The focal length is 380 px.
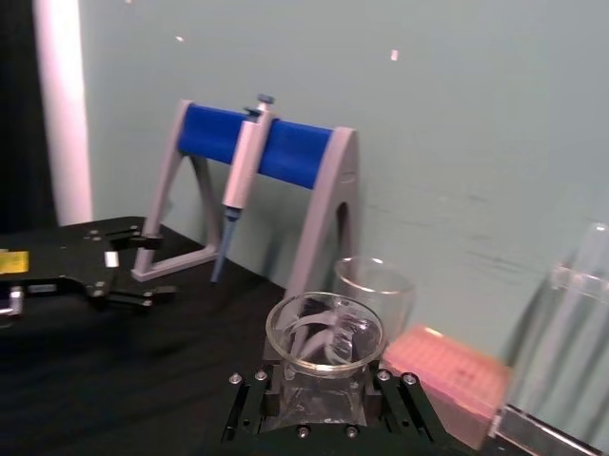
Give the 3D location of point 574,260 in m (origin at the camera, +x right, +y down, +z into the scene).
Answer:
(0.265, 0.032, 0.361)

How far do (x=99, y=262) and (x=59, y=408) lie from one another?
135 mm

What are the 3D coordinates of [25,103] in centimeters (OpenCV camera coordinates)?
(-62.0, -28.1, 83.0)

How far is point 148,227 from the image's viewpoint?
0.56m

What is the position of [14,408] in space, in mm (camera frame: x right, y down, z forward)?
(-256, 161, 332)

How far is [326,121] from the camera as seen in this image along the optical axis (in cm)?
50.8

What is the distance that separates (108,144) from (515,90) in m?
0.86

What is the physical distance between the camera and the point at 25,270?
31.4 centimetres

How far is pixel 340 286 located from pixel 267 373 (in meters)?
0.28

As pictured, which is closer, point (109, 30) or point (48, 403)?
point (48, 403)

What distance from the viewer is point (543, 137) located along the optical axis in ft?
1.17

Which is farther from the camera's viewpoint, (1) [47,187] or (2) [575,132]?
(1) [47,187]

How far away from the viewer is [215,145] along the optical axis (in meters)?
0.50

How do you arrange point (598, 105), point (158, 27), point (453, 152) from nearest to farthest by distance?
point (598, 105), point (453, 152), point (158, 27)

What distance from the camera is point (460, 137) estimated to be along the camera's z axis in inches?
15.99

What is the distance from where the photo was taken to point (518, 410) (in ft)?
1.34

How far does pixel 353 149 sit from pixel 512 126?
0.523ft

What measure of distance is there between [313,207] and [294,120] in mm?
195

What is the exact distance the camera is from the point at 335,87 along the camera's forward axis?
49.0 centimetres

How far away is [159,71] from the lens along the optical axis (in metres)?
0.72

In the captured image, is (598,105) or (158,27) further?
(158,27)

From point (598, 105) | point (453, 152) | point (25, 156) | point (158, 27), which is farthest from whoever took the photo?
point (25, 156)

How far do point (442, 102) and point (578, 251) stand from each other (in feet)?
0.67
